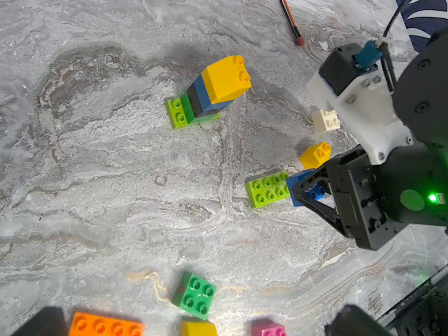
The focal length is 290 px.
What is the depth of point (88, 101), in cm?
30.2
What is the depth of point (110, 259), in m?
0.278
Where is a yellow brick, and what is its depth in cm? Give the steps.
Position in the image: (227, 80)
Opposite edges: (206, 87), (247, 72)
Apparent size = √((247 - 206)² + (87 - 72)²) = 44 px
Physical size ≈ 4.1 cm
Depth = focal length × physical size / apparent size = 290 × 4.1 / 44 = 27.0 cm
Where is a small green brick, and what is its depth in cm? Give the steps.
Position in the image: (196, 294)
Opposite edges: (179, 288), (211, 302)
Apparent size = √((211 - 179)² + (302 - 288)²) = 35 px
Physical size ≈ 3.6 cm
Depth = focal length × physical size / apparent size = 290 × 3.6 / 35 = 29.8 cm
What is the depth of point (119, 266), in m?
0.280
